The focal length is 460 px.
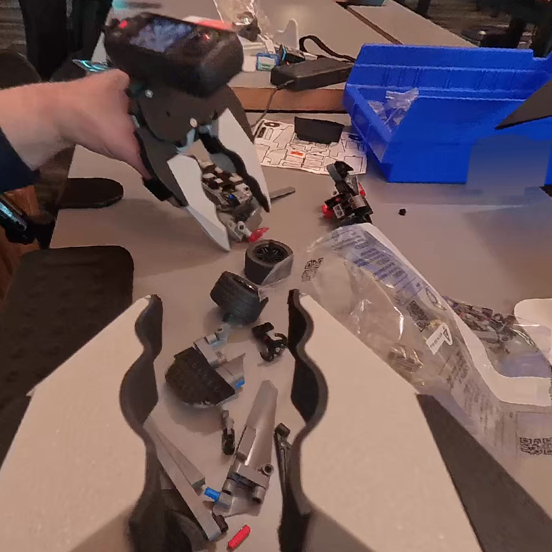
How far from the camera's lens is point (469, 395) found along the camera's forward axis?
0.915ft

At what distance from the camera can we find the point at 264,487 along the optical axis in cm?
25.3

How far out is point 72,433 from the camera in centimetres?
7.5

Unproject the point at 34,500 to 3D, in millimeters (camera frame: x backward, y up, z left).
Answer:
(-62, -35, 37)

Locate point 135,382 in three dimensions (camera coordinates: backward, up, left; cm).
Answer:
(-9.3, -2.3, 3.0)

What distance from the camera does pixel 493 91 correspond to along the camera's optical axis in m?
0.77

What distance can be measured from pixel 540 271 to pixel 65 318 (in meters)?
0.45

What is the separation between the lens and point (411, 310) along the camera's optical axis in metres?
0.29

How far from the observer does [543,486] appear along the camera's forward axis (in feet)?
0.96

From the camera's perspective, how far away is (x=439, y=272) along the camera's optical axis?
46.7cm

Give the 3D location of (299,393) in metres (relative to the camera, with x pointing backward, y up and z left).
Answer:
(-0.109, -0.029, -0.005)

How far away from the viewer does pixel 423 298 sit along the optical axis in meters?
0.29

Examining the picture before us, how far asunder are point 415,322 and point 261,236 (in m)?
0.23

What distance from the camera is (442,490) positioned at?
7.2 cm
